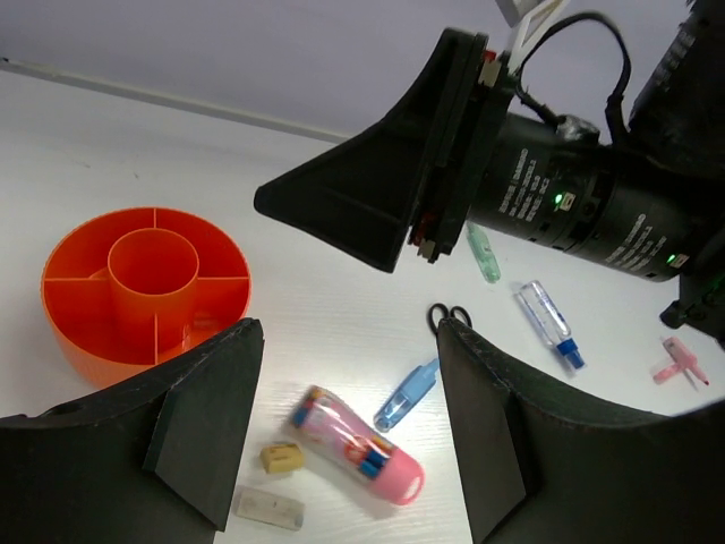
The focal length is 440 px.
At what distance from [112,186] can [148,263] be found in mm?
192

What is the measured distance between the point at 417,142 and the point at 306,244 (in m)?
0.36

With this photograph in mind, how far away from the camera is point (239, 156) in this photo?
578 millimetres

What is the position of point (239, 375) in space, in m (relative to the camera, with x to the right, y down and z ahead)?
(-0.036, 0.028, 0.126)

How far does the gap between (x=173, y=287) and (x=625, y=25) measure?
0.68 m

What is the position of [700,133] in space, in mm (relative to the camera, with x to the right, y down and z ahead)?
(123, -53, 161)

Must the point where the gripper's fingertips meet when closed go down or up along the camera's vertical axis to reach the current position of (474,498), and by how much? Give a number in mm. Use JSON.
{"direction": "down", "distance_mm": 37}

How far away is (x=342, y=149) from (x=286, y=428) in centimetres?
29.6

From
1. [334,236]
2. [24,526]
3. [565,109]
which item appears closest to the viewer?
[24,526]

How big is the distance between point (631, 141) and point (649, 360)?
1.923ft

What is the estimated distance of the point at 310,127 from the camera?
0.68 m

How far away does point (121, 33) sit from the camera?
21.50 inches

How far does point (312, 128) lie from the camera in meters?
0.68

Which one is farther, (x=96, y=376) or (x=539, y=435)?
(x=96, y=376)

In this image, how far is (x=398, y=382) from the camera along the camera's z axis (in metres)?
0.48

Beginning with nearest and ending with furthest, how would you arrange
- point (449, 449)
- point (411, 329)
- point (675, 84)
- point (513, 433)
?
point (513, 433) < point (675, 84) < point (449, 449) < point (411, 329)

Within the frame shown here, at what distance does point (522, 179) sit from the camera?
0.629 feet

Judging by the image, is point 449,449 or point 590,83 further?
point 590,83

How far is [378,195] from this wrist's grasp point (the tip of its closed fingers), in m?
0.07

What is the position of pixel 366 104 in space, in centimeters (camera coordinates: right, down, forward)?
(0.1, -26.3, 67.0)

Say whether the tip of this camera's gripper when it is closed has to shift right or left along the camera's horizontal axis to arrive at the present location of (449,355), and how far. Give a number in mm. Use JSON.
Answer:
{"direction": "right", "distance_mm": 31}

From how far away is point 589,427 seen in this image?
1.98 inches

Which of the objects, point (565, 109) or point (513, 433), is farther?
point (565, 109)

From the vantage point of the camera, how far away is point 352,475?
40.5 cm

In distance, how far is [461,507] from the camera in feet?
1.40

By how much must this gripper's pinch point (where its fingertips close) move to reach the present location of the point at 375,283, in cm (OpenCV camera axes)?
(1.8, -1.0, 39.1)

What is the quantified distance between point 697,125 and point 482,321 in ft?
1.40
